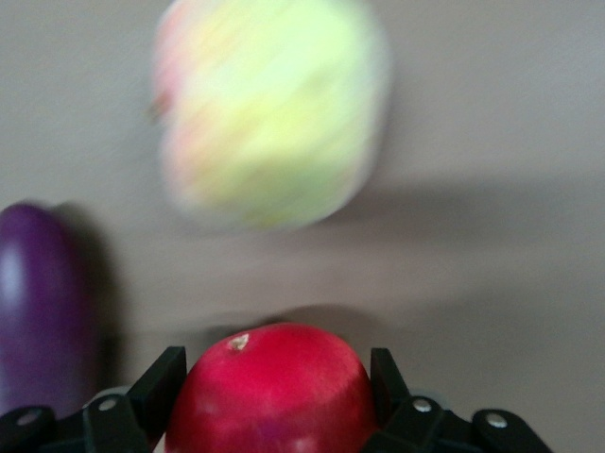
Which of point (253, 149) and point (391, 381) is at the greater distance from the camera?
point (391, 381)
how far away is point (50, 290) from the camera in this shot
about 0.148 m
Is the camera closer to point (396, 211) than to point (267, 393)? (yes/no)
no
